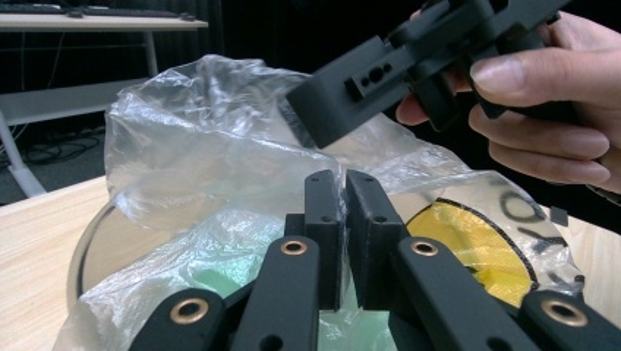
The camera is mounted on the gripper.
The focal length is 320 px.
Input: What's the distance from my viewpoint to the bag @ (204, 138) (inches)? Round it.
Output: 7
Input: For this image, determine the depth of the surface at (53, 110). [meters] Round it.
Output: 1.61
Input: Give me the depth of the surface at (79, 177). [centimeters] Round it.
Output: 165
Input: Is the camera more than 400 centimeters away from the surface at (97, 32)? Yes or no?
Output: no
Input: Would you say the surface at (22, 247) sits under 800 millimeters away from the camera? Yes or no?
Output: yes
